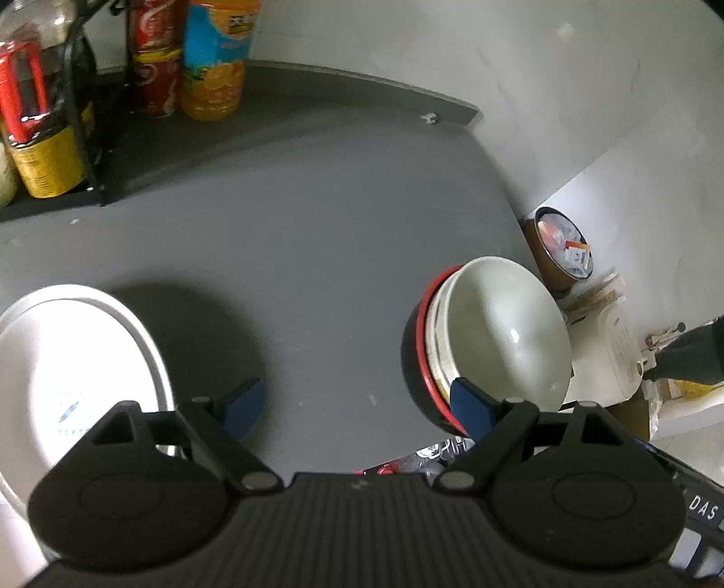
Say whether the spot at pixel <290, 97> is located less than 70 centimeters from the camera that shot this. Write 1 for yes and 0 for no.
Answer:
1
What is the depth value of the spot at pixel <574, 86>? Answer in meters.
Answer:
Roughly 0.486 meters.
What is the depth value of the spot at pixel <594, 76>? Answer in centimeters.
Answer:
45.4 centimeters or so.
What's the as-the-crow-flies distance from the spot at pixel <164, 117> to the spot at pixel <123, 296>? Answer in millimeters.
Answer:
Around 251 millimeters, point to point.
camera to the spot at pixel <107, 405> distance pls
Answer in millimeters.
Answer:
I'd estimate 197 millimeters.
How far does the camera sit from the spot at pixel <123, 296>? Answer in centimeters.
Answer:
24.4 centimeters from the camera.
